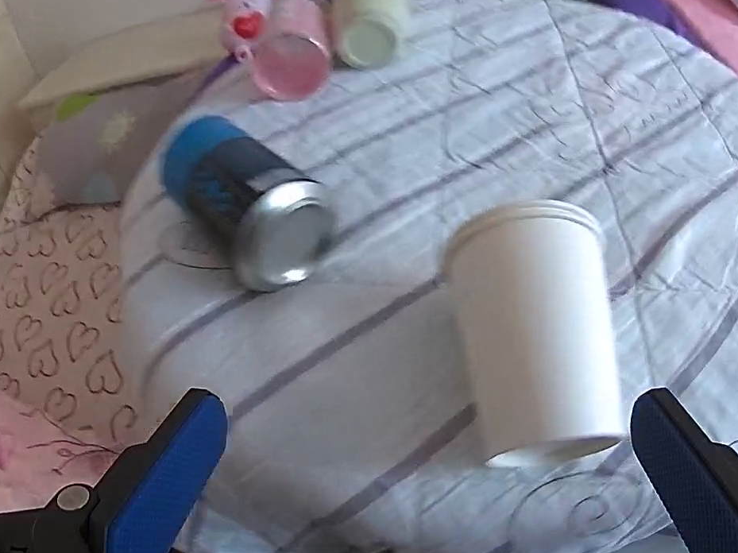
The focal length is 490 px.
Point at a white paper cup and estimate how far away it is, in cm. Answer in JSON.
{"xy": [522, 264], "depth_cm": 18.4}
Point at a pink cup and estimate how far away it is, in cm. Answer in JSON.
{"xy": [292, 53], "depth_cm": 37.3}
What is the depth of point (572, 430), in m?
0.152
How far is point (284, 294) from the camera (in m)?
0.257
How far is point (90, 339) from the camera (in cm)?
76.4
